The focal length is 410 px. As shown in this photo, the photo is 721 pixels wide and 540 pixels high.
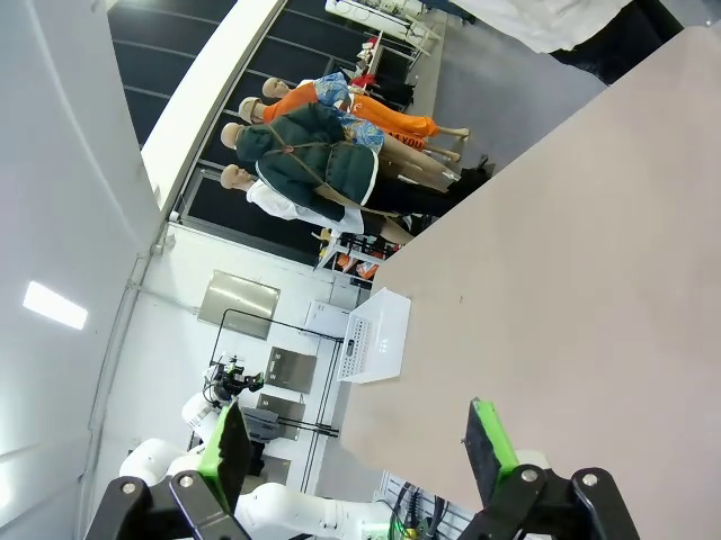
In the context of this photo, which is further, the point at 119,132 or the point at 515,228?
the point at 119,132

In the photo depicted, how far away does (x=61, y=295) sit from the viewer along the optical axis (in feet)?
7.245

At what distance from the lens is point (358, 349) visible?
3.839 ft

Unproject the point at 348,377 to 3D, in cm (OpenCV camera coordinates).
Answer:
(-3.6, 24.2, 106.6)

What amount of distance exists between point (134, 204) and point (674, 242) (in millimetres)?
3619

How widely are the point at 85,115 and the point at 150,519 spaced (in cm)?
246.5

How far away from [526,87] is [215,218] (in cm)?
344.3

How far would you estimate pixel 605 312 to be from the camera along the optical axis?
40.9 cm

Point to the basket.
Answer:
[377,335]

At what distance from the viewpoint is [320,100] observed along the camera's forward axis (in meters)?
2.220

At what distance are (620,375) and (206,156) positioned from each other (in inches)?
190.01

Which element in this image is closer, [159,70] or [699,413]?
[699,413]

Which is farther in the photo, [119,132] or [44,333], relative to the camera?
[119,132]

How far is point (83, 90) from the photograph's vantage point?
1.645 metres

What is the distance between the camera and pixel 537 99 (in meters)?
2.135

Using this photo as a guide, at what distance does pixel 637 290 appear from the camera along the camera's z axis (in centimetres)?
37.0

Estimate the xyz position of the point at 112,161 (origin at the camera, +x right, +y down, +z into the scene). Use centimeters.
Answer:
(-171.3, -85.2, 235.6)

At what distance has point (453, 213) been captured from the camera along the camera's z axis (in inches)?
34.97
